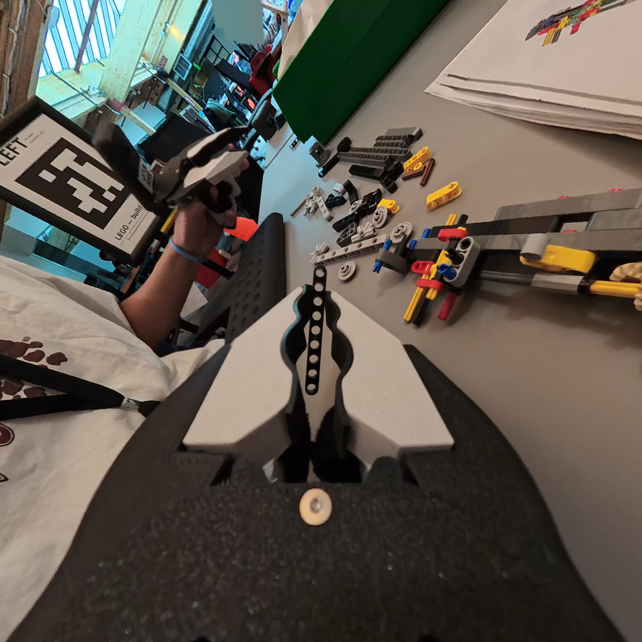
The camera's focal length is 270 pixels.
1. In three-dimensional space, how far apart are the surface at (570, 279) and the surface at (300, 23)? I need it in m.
~0.435 m.
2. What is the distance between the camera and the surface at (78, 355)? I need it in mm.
~272 mm.
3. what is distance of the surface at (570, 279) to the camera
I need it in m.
~0.105 m.
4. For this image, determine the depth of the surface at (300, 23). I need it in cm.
~33.2 cm.
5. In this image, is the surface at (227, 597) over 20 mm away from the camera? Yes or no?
Yes.
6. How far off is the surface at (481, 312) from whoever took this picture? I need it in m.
~0.142 m.
